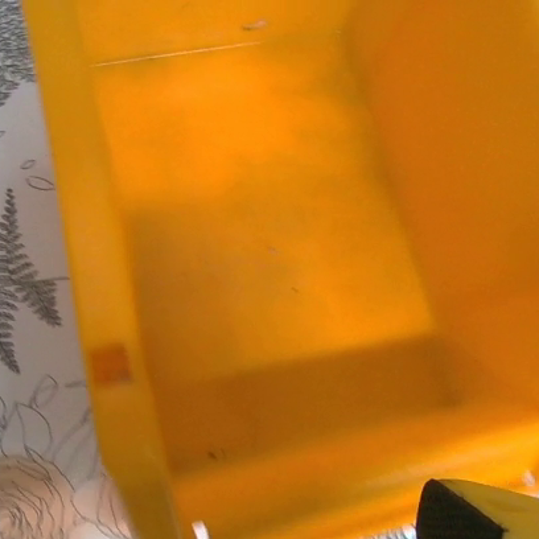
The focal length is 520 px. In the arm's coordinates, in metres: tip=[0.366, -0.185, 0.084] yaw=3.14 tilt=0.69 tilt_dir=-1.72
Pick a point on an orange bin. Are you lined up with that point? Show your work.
Orange bin: at (271, 238)
Spot straight below the gripper: (180, 479)
Gap right in the picture ≈ 0.032 m
Gap up in the picture ≈ 0.078 m
Picture right, in the arm's axes = (cos(yaw), sin(yaw)) = (cos(3.14), sin(3.14)) = (-1.000, 0.002)
Picture up, in the arm's axes = (-sin(yaw), cos(yaw)) = (-0.002, -1.000)
Move = gap right × picture right + gap up × picture up = 0.032 × (-1.000, 0.002) + 0.078 × (-0.002, -1.000) = (-0.032, -0.078) m
Goal = tip + move = (0.366, -0.185) + (-0.032, -0.078) = (0.334, -0.263) m
Length of the move = √((-0.032)² + (-0.078)²) = 0.084 m
Lined up (within 0.02 m)? 0.084 ≥ 0.02, so no
